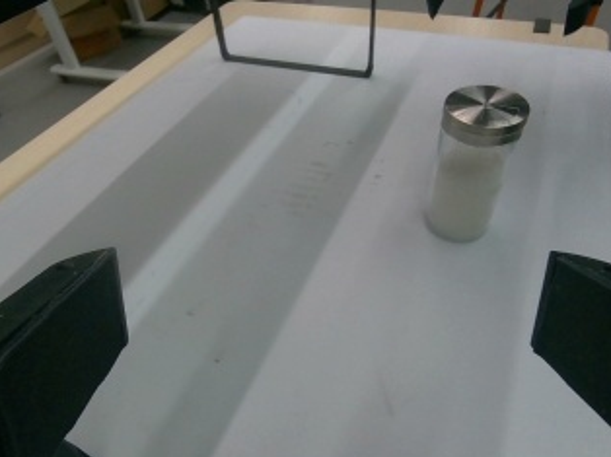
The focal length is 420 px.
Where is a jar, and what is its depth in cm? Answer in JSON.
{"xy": [473, 164], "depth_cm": 23.0}
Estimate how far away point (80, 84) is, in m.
1.867
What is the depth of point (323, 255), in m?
0.270
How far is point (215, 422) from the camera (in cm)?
20.5
